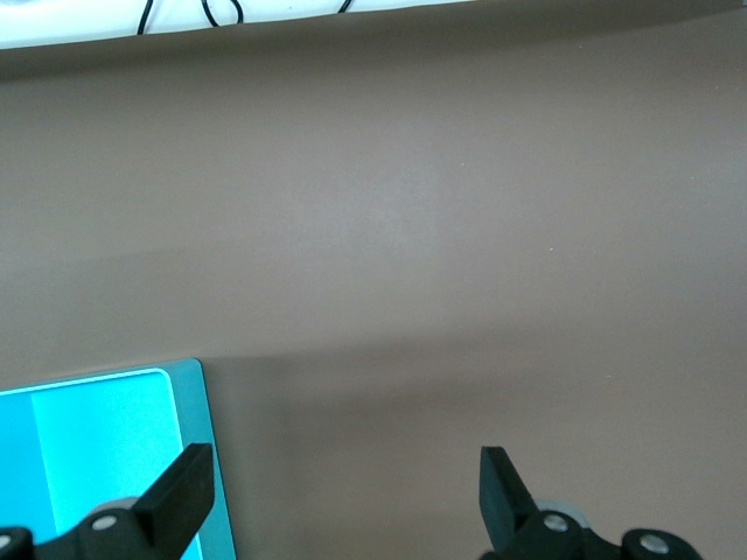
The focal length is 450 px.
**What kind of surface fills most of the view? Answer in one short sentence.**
It is a smooth, plain, grey-brown surface.

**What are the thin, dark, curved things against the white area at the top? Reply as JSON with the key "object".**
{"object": "black cables"}

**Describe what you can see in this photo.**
The view is mostly a plain, grey-brown surface, with a bright blue open container partly in view at the lower left. Black gripper parts with round metal fasteners reach in along the bottom edge. At the top, a few black cables show against a bright white area.

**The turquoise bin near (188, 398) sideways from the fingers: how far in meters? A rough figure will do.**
0.20 to the left

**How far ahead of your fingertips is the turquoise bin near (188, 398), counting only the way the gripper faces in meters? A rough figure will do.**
0.33

